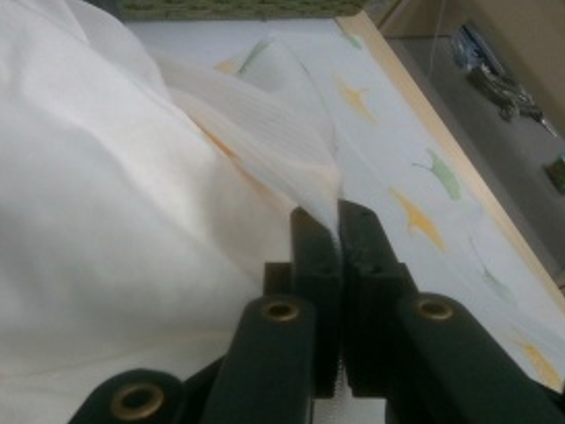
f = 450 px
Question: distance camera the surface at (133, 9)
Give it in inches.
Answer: about 13 inches

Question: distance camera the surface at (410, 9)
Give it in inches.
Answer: about 76 inches

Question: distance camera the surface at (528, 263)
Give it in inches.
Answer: about 17 inches

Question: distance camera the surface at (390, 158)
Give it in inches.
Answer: about 16 inches

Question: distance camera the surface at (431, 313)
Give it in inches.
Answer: about 3 inches

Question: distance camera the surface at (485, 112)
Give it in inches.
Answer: about 90 inches

